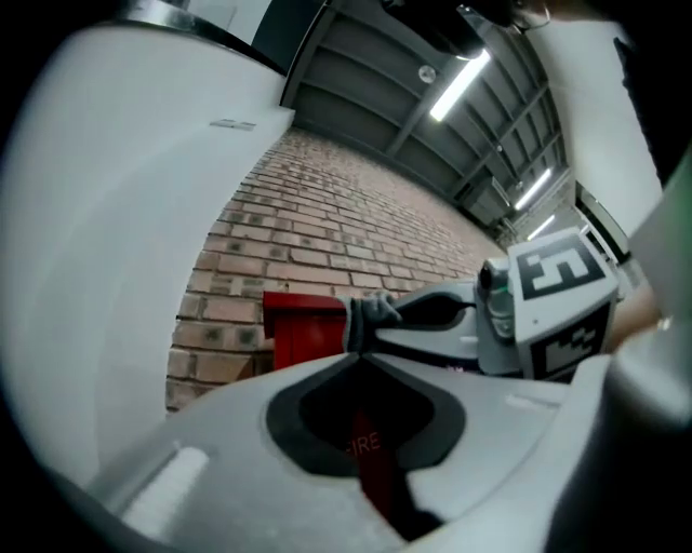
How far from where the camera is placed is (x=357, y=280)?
0.51 meters

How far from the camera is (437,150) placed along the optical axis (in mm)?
1843

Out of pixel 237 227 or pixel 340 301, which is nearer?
pixel 340 301

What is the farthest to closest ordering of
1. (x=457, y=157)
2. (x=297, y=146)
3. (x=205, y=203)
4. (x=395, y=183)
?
1. (x=457, y=157)
2. (x=395, y=183)
3. (x=297, y=146)
4. (x=205, y=203)

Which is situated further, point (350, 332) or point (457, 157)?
point (457, 157)

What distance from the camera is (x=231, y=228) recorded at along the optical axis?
15.91 inches

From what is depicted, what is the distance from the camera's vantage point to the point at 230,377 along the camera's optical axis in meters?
0.23

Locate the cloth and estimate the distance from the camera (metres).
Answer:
(375, 313), 0.152 metres

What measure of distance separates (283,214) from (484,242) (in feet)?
9.64

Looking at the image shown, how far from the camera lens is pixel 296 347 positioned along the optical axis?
5.76 inches

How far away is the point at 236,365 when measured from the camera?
0.25m

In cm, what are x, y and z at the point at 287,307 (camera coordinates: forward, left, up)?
(15.3, 6.4, -3.3)

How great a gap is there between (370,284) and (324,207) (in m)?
0.39

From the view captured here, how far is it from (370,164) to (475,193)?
2.15 meters

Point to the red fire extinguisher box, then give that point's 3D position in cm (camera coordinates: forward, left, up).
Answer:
(304, 333), at (15.8, 4.9, -6.1)

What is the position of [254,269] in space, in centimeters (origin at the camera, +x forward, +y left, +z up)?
(37.5, 24.6, 1.2)

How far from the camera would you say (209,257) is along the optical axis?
0.33m

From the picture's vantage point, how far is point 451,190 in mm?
2380

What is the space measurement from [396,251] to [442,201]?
214.7cm
